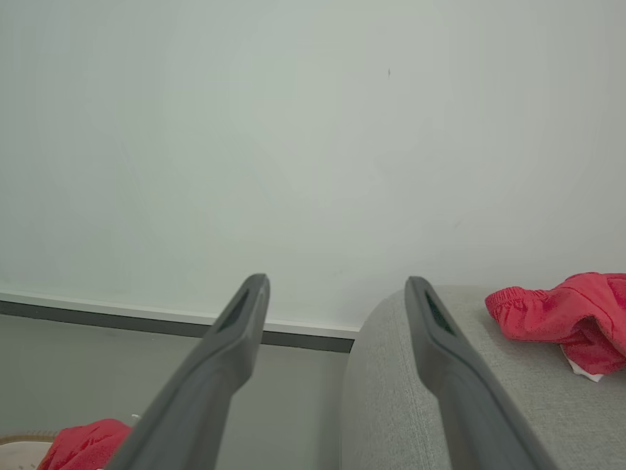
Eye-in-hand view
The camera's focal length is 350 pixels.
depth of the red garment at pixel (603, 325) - 9.8 inches
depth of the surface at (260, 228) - 27.6 inches
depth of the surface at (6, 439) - 16.1 inches
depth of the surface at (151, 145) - 25.9 inches
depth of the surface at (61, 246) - 29.8 inches
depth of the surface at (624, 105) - 21.6 inches
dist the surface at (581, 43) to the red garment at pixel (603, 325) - 19.9 inches
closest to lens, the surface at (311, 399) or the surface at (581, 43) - The surface at (581, 43)
